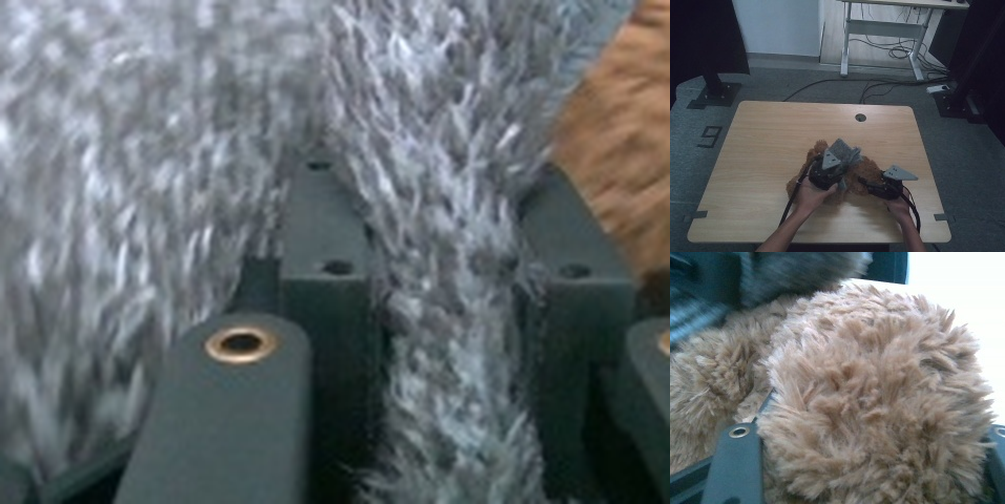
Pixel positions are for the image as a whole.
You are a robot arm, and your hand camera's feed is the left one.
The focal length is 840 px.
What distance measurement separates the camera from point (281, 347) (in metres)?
0.074

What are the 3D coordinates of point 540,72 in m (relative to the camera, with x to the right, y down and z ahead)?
(0.022, -0.019, 0.089)

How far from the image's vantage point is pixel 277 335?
7.6 cm

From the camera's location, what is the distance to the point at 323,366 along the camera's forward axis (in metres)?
0.081

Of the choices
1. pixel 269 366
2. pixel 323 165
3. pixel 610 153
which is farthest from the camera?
pixel 610 153

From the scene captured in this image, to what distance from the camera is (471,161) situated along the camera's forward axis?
0.087 metres

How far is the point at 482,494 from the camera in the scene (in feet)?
0.250

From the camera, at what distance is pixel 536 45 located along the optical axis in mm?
89

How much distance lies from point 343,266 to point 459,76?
24mm

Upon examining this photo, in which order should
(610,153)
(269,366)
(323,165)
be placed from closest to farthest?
(269,366), (323,165), (610,153)

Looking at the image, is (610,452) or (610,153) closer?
(610,452)

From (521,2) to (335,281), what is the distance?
37 millimetres

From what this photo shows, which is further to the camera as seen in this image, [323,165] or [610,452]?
[323,165]

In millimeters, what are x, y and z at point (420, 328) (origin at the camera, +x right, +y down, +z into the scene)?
(8, 7, 83)

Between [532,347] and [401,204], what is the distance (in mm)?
20

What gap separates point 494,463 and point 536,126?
0.119 feet

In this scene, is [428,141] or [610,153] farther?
[610,153]

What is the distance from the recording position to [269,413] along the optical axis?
0.065 meters

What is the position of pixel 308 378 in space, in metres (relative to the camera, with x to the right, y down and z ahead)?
(-0.002, 0.010, 0.070)

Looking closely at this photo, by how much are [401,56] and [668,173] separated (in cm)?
7.8

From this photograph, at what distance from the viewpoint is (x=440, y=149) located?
0.286 ft

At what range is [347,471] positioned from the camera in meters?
0.082
